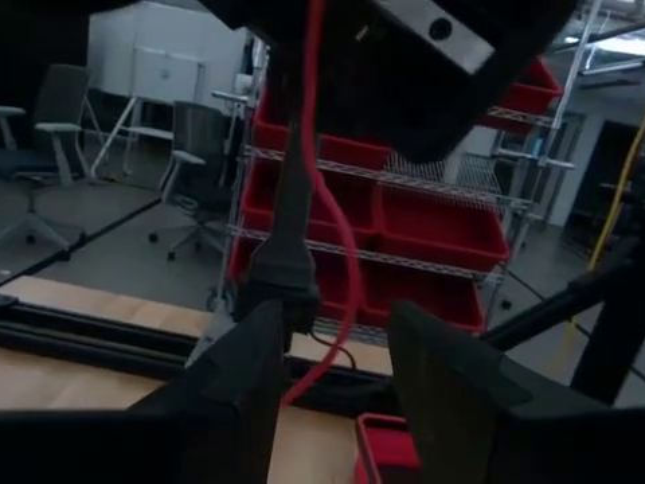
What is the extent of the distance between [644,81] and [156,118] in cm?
523.7

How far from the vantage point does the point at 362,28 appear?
13.1cm

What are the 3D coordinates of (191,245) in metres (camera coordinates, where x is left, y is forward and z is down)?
(0.984, 3.207, 0.025)

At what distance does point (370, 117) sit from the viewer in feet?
0.415

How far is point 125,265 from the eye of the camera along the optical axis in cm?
261.2

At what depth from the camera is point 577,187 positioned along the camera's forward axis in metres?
5.137

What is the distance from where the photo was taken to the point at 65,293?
605mm

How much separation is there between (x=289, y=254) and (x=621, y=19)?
5111 mm

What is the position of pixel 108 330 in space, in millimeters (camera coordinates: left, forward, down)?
(263, 515, 108)

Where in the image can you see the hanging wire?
[350,249]

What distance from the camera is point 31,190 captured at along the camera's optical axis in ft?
8.009

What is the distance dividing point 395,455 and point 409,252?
1.446 meters

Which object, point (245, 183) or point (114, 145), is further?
point (114, 145)

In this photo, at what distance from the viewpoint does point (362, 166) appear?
69.47 inches

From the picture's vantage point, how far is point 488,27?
12.8cm

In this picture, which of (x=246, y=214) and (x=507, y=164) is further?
(x=507, y=164)

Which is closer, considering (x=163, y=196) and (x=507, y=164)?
(x=507, y=164)

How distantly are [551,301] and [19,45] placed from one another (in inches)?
162.88
